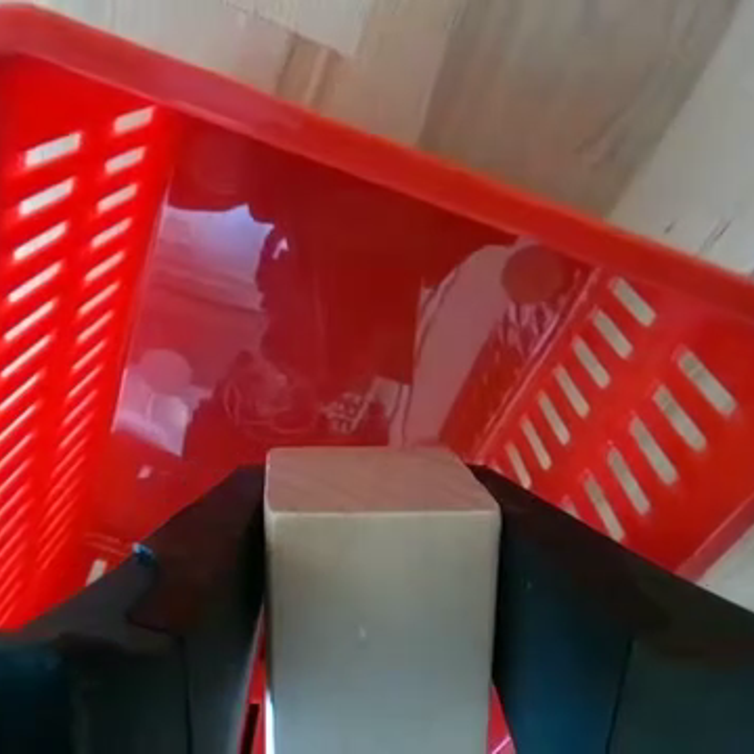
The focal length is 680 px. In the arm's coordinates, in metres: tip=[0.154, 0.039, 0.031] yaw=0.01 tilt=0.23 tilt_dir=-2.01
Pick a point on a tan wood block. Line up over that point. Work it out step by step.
Tan wood block: at (382, 577)
Going straight down, the gripper lands at: (371, 501)
Error right in the picture ~ 0.001 m
Error up in the picture ~ 0.010 m, after correcting for the viewing angle (in raw pixels, the point is below the landing spot)
Picture right, in the arm's axes = (cos(yaw), sin(yaw)) = (cos(0.01), sin(0.01)) = (1.000, 0.010)
Picture up, in the arm's axes = (-sin(yaw), cos(yaw)) = (-0.010, 1.000)
Move = error right * picture right + error up * picture up = 0.001 * (1.000, 0.010) + 0.010 * (-0.010, 1.000) = (0.001, 0.010) m
New position = tip + move = (0.154, 0.039) + (0.001, 0.010) = (0.155, 0.049) m
Distance to move = sqrt(0.001**2 + 0.010**2) = 0.010 m
Lined up before the move (within 0.02 m)? 0.010 < 0.02, so yes
